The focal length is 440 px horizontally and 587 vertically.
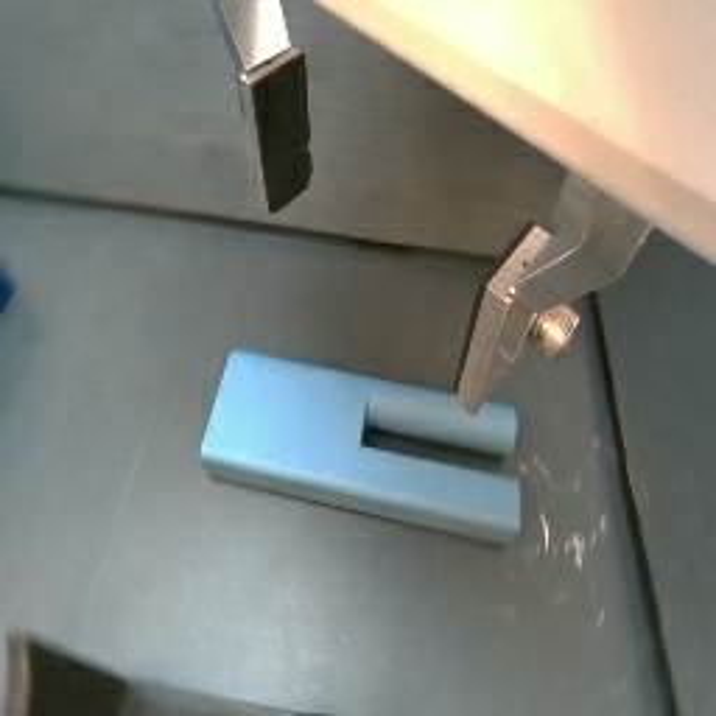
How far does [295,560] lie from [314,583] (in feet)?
0.04

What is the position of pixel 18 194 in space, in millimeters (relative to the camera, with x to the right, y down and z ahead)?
(-243, -90, 317)

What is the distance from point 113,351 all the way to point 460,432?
201 mm

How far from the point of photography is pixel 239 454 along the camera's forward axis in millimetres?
207

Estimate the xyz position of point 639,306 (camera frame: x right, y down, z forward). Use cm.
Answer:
(16.3, -2.2, 24.4)

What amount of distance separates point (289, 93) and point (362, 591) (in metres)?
0.16

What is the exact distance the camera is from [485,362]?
0.12 meters

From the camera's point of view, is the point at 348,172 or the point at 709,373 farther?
the point at 348,172

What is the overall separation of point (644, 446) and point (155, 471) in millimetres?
247

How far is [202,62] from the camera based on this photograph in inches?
11.03

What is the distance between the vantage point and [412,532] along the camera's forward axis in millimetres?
211

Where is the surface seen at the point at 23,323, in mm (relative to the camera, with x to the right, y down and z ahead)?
(-201, -16, 266)

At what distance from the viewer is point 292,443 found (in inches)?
8.26

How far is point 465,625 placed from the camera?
193mm

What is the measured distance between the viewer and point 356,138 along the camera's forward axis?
0.28 meters

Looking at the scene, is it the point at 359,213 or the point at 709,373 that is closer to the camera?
the point at 709,373

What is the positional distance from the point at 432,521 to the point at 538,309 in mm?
117

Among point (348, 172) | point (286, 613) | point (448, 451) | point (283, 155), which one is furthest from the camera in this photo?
point (348, 172)

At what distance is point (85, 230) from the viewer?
0.30 m

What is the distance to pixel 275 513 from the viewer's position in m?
0.21

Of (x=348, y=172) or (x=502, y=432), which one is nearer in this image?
(x=502, y=432)

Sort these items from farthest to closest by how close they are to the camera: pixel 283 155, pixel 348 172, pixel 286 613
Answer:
pixel 348 172 > pixel 286 613 > pixel 283 155

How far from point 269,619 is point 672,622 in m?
0.17
